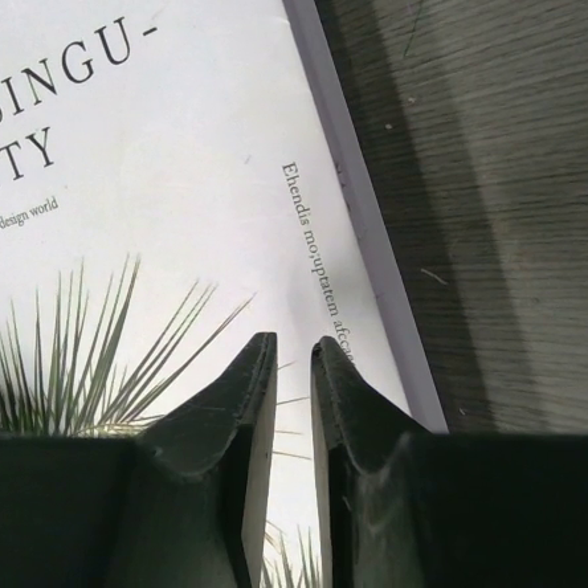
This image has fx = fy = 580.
Question: How far away along the pointing direction is the book at pixel (85, 103) from the gripper fingertips, in millimetres?
Answer: 72 mm more.

